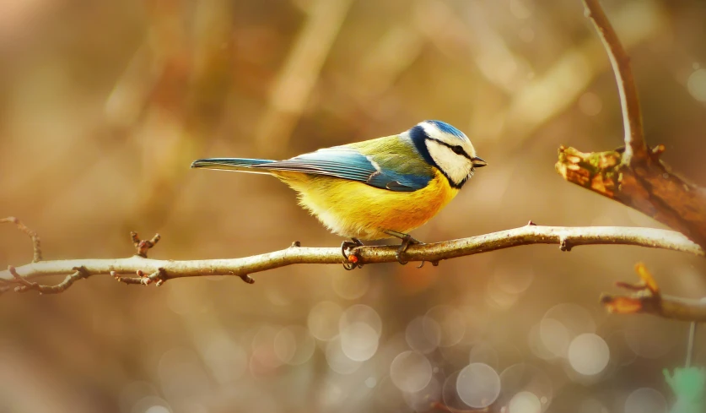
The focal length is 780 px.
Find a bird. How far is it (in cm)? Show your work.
Pixel: (374, 181)
Opposite edges: (191, 165), (485, 165)
Size in the image = 485 - 191 = 294 px
Physical size ≈ 11.3 cm
Depth = focal length × physical size / size in the image = 780 × 11.3 / 294 = 30.0 cm
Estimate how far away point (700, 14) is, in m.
0.304
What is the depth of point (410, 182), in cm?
29.4
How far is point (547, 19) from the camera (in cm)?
38.5
